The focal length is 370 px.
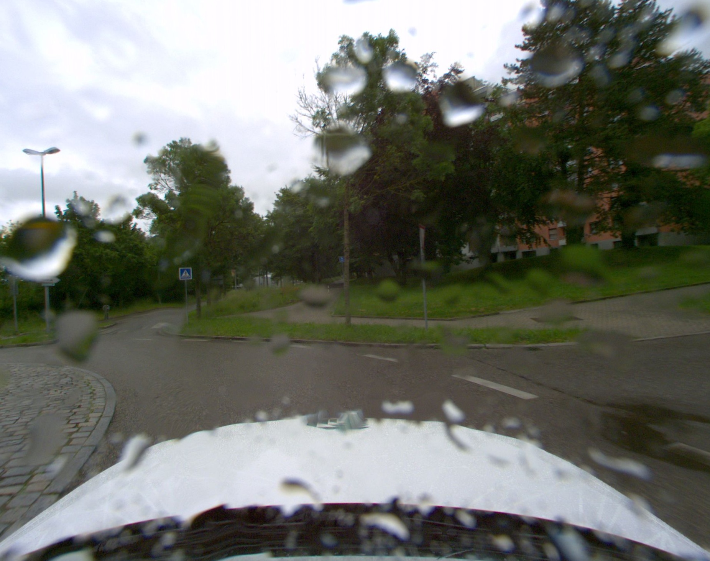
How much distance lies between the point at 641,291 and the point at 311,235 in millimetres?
38121

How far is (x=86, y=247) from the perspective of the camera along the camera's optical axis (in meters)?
34.4

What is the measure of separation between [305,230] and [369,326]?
40.5 meters

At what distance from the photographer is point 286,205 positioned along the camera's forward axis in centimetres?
5187

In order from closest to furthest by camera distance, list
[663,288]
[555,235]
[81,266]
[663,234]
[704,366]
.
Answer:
1. [704,366]
2. [663,288]
3. [81,266]
4. [663,234]
5. [555,235]

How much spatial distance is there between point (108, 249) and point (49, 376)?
35.3 m

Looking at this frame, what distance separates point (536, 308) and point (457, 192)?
30.7 feet

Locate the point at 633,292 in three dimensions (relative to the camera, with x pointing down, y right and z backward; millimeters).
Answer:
(472, 10857, -15357)

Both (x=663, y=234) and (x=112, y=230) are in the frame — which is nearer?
(x=112, y=230)

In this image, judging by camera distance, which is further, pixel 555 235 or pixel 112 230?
pixel 555 235

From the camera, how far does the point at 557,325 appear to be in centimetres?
990

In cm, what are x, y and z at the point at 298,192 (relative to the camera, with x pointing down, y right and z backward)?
(-293, -197, -1246)

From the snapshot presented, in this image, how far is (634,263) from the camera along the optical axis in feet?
85.5

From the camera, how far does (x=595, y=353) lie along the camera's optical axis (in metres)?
7.43

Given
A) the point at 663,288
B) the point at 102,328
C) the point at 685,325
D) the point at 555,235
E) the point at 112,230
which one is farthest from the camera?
the point at 555,235

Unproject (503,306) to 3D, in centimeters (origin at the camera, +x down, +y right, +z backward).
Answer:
(96, 546, -1425)

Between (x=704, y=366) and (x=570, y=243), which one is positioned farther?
(x=570, y=243)

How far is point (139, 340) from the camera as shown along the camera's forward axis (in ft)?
50.1

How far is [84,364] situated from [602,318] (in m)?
14.2

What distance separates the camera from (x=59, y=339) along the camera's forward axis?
1790 cm

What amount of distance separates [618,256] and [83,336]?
35.4m

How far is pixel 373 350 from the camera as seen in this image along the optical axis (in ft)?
31.0

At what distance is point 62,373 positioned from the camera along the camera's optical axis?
24.9 ft
